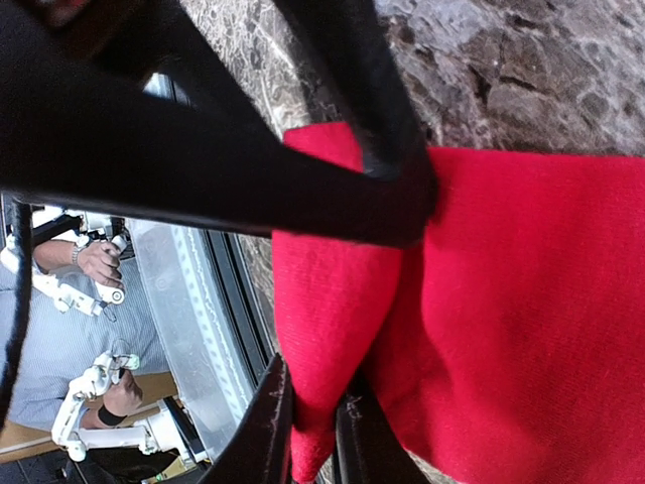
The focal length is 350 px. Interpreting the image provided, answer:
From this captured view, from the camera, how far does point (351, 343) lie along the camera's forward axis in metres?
0.069

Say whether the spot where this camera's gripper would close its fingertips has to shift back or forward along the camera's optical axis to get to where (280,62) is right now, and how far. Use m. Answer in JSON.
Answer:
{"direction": "forward", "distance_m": 0.022}

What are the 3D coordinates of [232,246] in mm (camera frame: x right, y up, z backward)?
(-40, -2, -171)

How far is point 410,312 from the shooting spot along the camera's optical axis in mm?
73

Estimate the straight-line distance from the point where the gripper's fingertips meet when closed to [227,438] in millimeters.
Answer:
307

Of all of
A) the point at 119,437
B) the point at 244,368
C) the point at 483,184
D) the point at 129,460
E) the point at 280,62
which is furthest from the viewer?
the point at 129,460

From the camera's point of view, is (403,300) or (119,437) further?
(119,437)

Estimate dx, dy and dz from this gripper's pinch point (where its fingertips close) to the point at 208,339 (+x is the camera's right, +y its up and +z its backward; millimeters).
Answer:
(-81, -44, -170)

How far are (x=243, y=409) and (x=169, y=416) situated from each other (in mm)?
727

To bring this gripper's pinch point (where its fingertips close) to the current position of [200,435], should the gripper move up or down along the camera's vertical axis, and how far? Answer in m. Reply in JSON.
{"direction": "down", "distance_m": 0.314}

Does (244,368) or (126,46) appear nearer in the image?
(126,46)

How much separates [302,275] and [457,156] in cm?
3.9

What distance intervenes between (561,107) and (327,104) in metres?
0.062

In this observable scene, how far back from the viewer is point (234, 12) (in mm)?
120

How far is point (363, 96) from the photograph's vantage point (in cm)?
4.8

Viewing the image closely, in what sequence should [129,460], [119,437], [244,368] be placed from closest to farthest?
[244,368] < [119,437] < [129,460]

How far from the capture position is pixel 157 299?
0.449 m

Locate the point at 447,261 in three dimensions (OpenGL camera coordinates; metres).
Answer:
(0.026, -0.004, -0.063)

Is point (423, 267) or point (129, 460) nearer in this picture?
point (423, 267)

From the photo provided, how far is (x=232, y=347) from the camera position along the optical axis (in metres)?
0.209

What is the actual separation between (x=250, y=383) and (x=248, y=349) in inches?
1.31

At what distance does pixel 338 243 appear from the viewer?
0.224 ft

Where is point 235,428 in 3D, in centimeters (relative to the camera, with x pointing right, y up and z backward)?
(-6.7, -16.1, -26.6)

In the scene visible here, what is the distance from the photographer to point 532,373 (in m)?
0.052

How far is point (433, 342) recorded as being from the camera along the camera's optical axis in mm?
69

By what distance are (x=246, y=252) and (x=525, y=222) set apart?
127 millimetres
